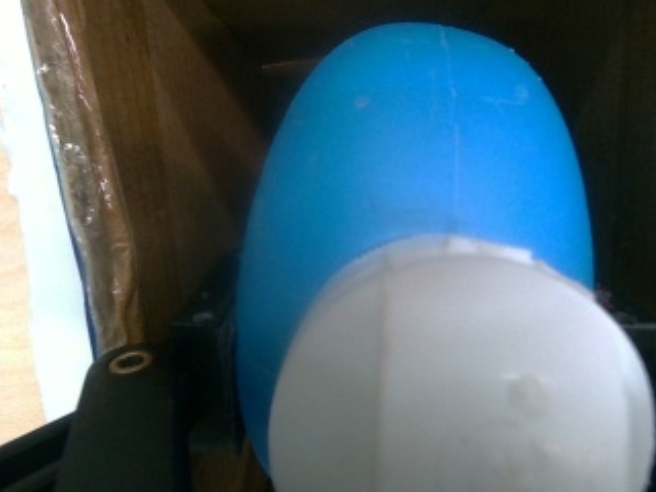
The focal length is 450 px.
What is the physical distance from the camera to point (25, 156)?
0.234m

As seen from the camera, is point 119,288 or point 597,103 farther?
point 597,103

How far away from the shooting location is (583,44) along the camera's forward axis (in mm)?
90

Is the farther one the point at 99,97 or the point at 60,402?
the point at 60,402

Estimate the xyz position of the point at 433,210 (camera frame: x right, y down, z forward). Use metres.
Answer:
(0.015, -0.005, 0.064)

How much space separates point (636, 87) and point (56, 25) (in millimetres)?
95

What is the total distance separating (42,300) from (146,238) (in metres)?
0.214

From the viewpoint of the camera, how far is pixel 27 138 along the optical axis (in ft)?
0.761

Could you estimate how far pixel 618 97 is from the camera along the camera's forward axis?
0.086 m

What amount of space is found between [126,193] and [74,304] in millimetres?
211

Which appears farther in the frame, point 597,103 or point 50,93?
point 597,103

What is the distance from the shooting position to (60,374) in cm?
25.3

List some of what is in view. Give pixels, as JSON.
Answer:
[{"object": "blue-and-white bottle", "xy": [417, 277]}]

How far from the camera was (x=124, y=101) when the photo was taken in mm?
70

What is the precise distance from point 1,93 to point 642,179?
27.6 cm

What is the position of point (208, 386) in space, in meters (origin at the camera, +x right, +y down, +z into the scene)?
(-0.020, 0.023, 0.074)

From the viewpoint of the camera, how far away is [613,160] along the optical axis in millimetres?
86

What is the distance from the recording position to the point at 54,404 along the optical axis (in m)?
0.257
